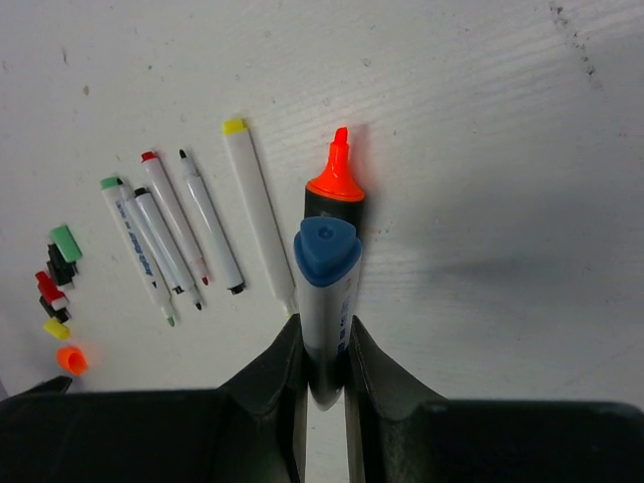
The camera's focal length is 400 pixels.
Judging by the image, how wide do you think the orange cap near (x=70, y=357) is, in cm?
2.4
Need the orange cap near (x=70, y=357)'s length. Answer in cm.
3.4
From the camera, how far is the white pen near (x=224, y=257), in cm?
23.1
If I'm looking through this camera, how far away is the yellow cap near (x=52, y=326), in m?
0.416
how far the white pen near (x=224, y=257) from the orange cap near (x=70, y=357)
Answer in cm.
29.5
